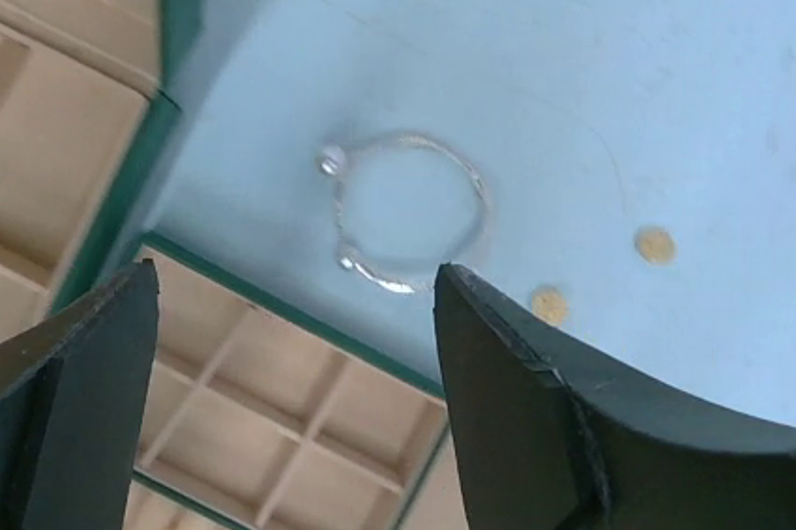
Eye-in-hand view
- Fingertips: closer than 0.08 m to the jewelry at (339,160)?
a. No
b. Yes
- a. No
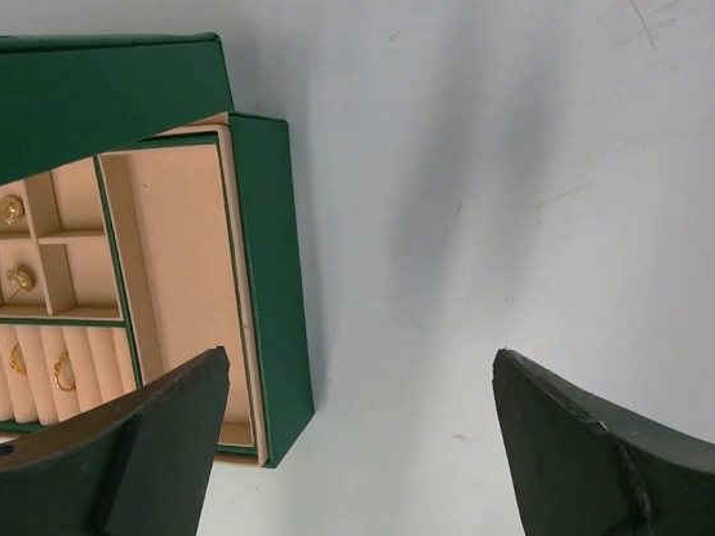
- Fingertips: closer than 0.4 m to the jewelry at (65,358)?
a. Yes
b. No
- a. Yes
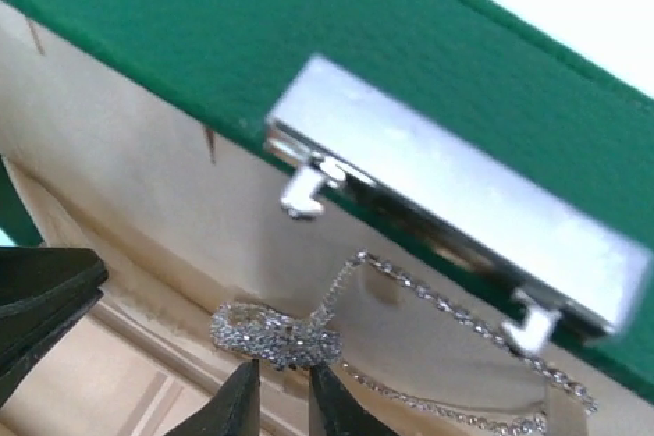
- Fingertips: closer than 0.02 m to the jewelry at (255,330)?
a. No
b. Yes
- b. Yes
